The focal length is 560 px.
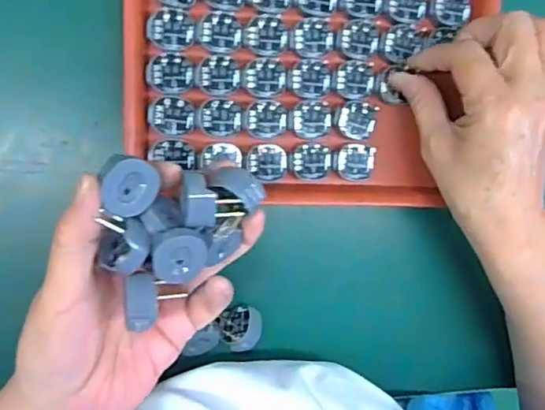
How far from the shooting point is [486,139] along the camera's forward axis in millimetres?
309

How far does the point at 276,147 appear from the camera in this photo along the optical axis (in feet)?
1.18

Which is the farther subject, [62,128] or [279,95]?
[62,128]

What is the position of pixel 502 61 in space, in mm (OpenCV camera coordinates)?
(132, -82, 319)

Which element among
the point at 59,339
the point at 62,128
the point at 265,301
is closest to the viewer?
the point at 59,339

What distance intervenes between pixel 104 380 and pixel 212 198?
110mm

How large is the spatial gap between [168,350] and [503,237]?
20.2 cm

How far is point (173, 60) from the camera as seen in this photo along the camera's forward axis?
34.4 cm

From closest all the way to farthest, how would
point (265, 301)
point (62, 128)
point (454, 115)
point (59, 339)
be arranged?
point (59, 339) → point (454, 115) → point (265, 301) → point (62, 128)

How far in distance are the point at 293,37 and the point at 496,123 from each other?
0.445 feet

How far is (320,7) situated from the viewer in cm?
35.5

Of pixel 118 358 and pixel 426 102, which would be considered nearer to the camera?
pixel 118 358

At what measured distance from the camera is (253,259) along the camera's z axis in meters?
0.37

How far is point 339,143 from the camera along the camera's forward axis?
36.8cm

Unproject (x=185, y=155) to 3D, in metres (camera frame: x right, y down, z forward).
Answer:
(-0.055, -0.031, 0.351)

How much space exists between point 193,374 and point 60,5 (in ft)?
1.02

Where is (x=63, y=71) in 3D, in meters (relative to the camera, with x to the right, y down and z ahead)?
(-0.173, -0.110, 0.460)

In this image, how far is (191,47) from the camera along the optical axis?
34.5 centimetres

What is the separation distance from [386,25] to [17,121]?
0.29 meters

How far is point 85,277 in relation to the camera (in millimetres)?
258

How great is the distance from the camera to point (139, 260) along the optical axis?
0.26 m
